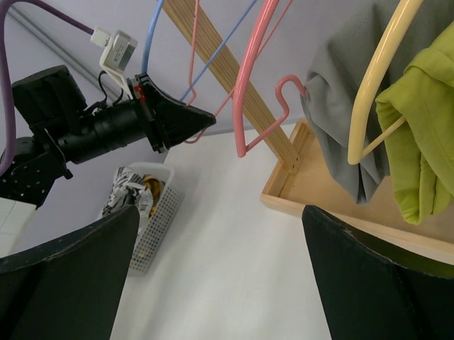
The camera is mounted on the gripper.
Given the gripper's current pointing direction, how far ahead of the fingertips is the yellow-green garment at (426, 116)? A rough figure will do. Tell me briefly.
Approx. 0.07 metres.
